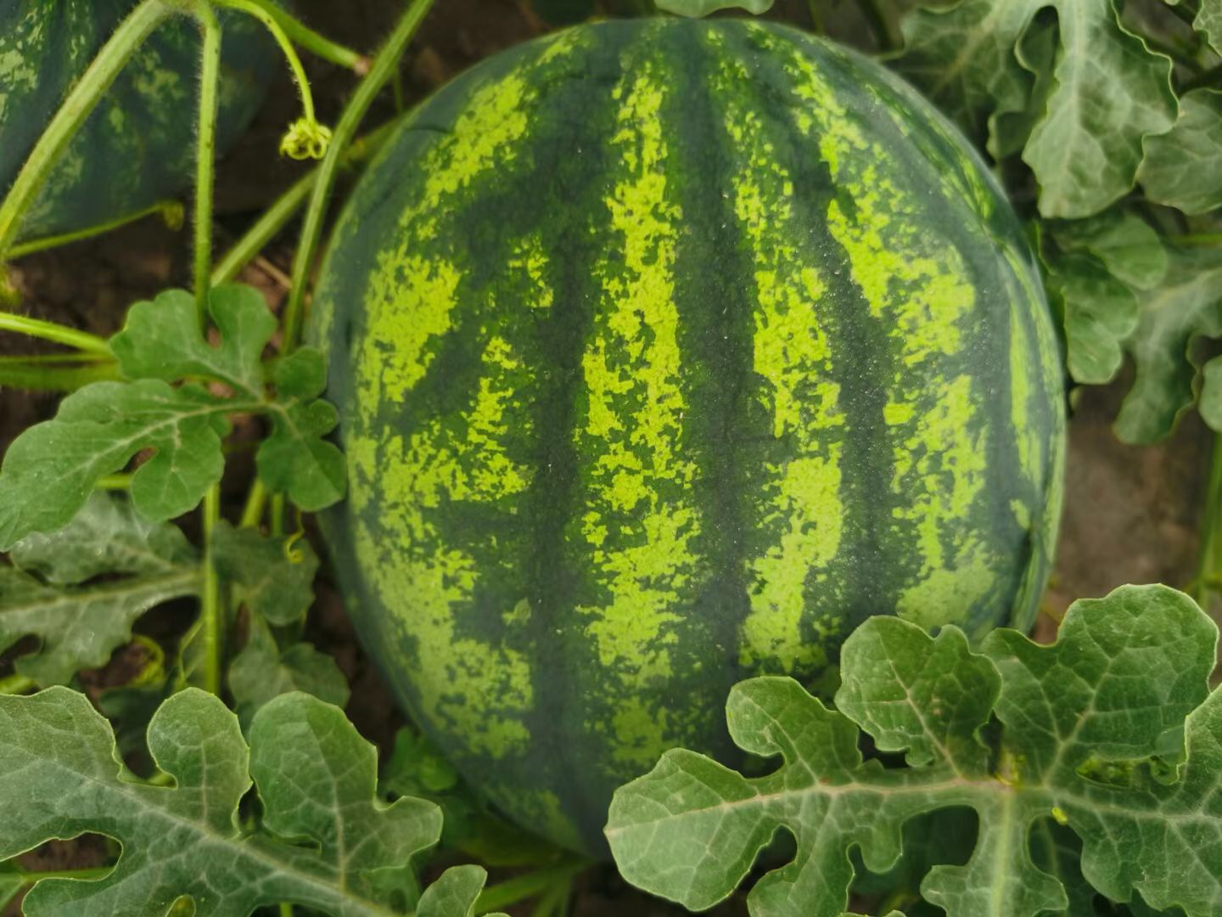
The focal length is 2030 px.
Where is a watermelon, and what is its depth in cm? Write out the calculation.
Location: (676, 392)
Endpoints: (413, 711), (921, 99)
Size in pixels = √((921 − 413)² + (711 − 99)²) = 795 px
True size ≈ 25.0 cm
Depth = focal length × true size ÷ size in pixels = 2030 × 25.0 ÷ 795 = 63.8 cm
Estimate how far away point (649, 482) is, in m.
0.63
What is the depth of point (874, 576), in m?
0.64
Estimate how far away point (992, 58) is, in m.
0.74
